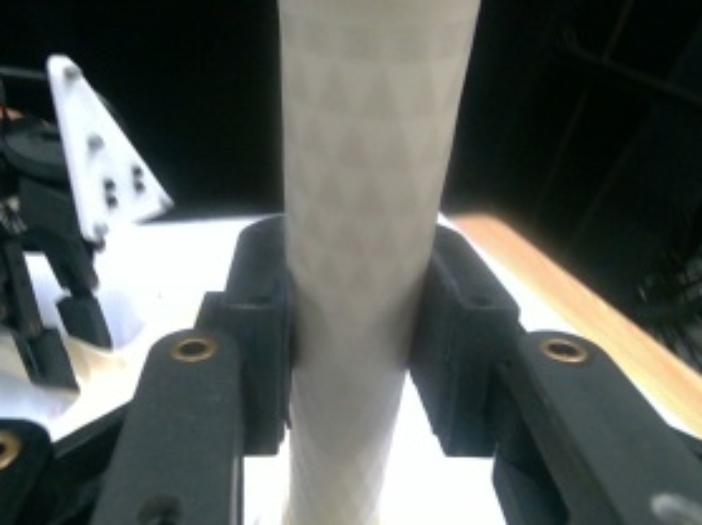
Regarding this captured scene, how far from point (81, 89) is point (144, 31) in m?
0.788

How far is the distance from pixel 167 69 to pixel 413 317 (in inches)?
37.46

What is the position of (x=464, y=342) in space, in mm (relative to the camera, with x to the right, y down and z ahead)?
(16, 11, 79)

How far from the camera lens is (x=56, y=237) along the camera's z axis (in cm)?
27.1

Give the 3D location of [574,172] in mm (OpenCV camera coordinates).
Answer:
(552, -226, 1407)

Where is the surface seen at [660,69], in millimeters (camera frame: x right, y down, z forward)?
(697, -440, 1289)

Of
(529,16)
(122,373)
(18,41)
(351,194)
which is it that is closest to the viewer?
(351,194)

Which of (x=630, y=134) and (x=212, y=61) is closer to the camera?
(x=212, y=61)

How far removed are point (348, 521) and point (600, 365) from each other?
0.073 metres

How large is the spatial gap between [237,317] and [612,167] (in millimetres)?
1463

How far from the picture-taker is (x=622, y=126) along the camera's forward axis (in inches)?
51.89

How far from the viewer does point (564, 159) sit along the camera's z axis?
139.8cm

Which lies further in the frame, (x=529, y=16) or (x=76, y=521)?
(x=529, y=16)

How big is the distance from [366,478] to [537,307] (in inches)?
15.50

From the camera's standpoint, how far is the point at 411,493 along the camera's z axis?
296mm

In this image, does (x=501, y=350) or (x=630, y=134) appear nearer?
(x=501, y=350)

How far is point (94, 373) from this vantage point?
0.998 feet

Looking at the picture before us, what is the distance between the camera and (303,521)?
12.9 cm

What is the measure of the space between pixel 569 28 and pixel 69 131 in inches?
52.64

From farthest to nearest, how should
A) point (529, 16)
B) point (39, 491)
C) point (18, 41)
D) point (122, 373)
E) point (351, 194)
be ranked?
point (529, 16) → point (18, 41) → point (122, 373) → point (351, 194) → point (39, 491)

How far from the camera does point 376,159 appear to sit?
0.072 metres

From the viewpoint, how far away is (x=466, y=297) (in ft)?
0.261

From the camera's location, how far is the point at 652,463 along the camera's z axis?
0.185 ft
